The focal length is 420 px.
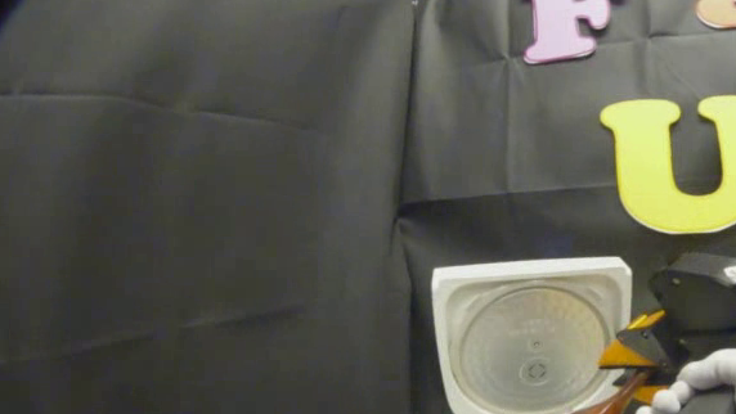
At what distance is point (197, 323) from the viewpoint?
685mm

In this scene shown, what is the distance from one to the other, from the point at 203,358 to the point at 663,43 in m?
1.25

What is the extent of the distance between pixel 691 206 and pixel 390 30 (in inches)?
38.79

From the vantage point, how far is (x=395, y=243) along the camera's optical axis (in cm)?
105.0

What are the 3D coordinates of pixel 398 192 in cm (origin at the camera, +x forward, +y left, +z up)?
(108.5, -7.9, 4.3)

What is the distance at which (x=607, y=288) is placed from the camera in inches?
17.48

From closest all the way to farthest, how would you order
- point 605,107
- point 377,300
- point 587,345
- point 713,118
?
point 587,345 < point 713,118 < point 605,107 < point 377,300

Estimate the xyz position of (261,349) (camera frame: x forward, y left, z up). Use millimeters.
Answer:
(757, 231, -296)

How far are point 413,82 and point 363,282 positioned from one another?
0.66m

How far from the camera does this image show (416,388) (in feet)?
3.25

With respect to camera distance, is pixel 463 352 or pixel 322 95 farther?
pixel 322 95

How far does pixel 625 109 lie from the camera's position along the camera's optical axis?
76.3 centimetres

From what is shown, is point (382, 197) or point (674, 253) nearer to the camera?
point (674, 253)

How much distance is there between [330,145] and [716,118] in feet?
2.84

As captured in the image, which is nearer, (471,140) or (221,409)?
(221,409)

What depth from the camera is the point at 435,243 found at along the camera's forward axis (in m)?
1.01

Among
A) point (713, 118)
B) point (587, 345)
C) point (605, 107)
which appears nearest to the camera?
point (587, 345)

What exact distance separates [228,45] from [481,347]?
795 mm

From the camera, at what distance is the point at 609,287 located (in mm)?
443

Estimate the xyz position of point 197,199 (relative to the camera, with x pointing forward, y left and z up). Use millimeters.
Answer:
(720, 324, 23)

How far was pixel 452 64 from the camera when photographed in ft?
3.64

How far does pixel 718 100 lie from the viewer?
617mm

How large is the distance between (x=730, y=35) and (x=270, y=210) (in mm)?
1127
